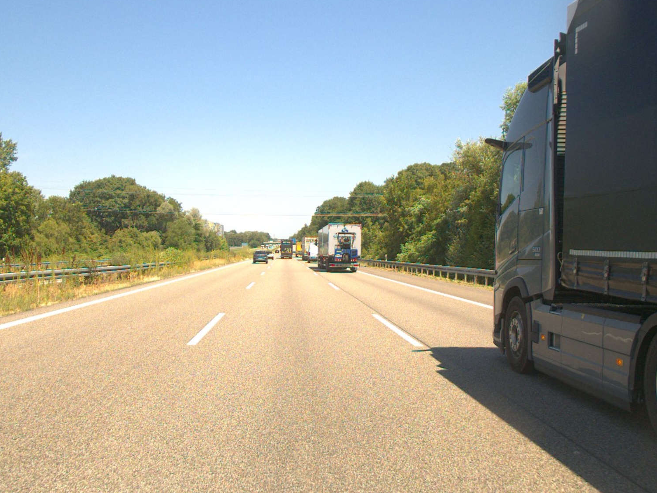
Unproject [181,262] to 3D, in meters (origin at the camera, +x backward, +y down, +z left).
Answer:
(-49.61, 1.12, 10.38)

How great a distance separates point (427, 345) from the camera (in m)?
11.9

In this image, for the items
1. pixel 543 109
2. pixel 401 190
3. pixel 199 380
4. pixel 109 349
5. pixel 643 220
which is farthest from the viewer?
pixel 401 190

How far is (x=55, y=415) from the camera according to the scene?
6.51 m

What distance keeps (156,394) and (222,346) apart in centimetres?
389

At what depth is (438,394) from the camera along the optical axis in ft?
25.5

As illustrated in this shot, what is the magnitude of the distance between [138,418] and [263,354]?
410 centimetres

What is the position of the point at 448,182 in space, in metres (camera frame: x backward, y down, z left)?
(-57.49, -4.95, -9.61)

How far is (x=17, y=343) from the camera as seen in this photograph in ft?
37.3

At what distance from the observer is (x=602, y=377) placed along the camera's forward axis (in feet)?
22.9

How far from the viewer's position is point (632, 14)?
6.45 m

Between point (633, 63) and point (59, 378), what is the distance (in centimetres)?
702

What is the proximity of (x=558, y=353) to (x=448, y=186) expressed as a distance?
5013cm

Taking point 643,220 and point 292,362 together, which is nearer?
point 643,220

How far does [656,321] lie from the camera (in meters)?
6.53

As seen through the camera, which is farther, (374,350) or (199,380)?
(374,350)

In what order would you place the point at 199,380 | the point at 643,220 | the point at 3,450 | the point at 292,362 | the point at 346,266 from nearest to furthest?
the point at 3,450 < the point at 643,220 < the point at 199,380 < the point at 292,362 < the point at 346,266

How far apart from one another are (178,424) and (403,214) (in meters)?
67.3

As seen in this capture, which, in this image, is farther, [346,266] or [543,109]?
[346,266]

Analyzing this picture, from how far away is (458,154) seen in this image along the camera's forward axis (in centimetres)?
5379

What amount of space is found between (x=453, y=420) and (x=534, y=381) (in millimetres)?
2586

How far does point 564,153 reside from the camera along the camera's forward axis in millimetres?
8199

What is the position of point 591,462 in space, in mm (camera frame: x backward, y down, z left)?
(-5306, 1521, -1936)
